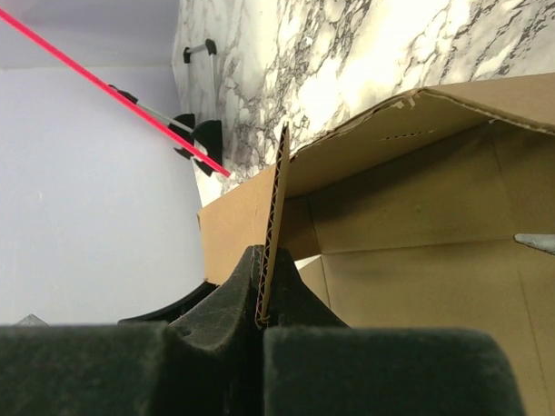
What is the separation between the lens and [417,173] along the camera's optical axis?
193 mm

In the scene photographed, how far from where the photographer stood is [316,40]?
273mm

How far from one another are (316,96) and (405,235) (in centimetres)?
12.8

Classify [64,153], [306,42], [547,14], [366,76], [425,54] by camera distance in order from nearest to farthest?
[547,14], [425,54], [366,76], [306,42], [64,153]

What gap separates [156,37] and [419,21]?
65.1 centimetres

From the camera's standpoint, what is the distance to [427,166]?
0.187 m

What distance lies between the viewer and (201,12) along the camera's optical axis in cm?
52.3

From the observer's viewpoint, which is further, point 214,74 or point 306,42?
point 214,74

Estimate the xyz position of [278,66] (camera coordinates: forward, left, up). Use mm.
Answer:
(334, -1, 120)

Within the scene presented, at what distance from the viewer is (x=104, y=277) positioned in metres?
0.662

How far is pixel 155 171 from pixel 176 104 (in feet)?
0.451

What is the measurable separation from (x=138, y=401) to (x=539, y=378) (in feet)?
0.574

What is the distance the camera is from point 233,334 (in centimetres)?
7.1

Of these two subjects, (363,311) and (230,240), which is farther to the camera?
(363,311)

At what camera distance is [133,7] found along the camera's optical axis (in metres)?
0.648

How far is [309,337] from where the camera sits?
0.033 m

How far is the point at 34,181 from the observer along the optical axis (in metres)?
0.668

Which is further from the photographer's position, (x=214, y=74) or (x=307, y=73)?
(x=214, y=74)

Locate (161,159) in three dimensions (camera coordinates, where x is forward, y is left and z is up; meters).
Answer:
(0.755, 0.220, 0.092)

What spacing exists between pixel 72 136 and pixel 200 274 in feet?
1.106

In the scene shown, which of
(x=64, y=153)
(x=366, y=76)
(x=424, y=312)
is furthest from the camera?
(x=64, y=153)

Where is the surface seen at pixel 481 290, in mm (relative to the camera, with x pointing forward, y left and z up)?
(173, -91, -37)

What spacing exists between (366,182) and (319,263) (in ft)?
0.272
